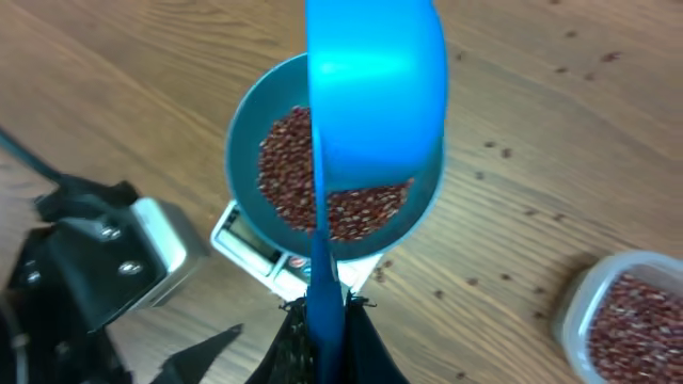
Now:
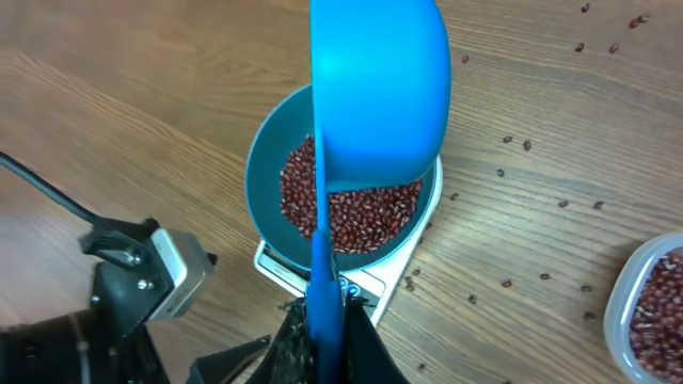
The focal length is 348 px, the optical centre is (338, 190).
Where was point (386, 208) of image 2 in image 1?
[374, 198]
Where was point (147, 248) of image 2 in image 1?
[128, 220]
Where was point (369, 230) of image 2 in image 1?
[354, 219]
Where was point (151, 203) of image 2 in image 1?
[78, 154]
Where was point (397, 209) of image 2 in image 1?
[386, 200]
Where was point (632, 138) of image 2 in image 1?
[593, 161]
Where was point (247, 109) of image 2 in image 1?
[215, 62]
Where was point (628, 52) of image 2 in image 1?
[600, 83]
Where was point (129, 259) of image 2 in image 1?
[103, 233]
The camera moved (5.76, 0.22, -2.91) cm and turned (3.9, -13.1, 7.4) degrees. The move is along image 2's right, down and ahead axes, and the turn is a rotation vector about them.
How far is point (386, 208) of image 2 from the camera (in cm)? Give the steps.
Match in image 1: (374, 198)
Lens distortion: small
Without the rotation = (374, 198) rotated by (-3.9, 13.1, -7.4) degrees = (460, 213)
Shift in x = 460 − 386 = 74 px
Pixels from centre = 460 − 338 = 122 px
Depth = (focal length × move right − pixels from centre × move ahead) ÷ shift = (348 × 5.76 − 122 × (-2.91)) ÷ 74 = (2004.48 − (-355.02)) ÷ 74 = 2359.5 ÷ 74 = 31.9 cm
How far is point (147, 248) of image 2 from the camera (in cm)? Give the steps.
Match in image 1: (128, 220)
Lens distortion: small
Without the rotation = (128, 220) rotated by (-3.9, 13.1, -7.4) degrees = (230, 260)
Shift in x = 230 − 147 = 83 px
Pixels from centre = 230 − 338 = -108 px
Depth = (focal length × move right − pixels from centre × move ahead) ÷ shift = (348 × 5.76 − (-108) × (-2.91)) ÷ 83 = (2004.48 − 314.28) ÷ 83 = 1690.2 ÷ 83 = 20.4 cm
